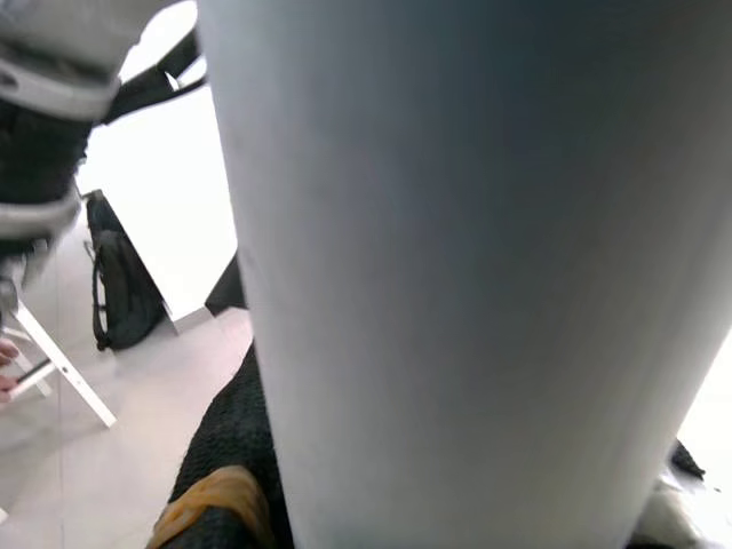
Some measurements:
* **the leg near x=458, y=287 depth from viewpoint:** 5.4 centimetres.
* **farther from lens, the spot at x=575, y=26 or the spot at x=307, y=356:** The spot at x=307, y=356.
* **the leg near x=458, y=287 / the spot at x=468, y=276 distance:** 0.2 centimetres.
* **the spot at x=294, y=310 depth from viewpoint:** 6.4 centimetres.
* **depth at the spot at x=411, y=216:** 5.2 centimetres.
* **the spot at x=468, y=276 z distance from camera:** 5.3 centimetres.
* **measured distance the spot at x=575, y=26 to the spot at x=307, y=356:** 5.0 centimetres.
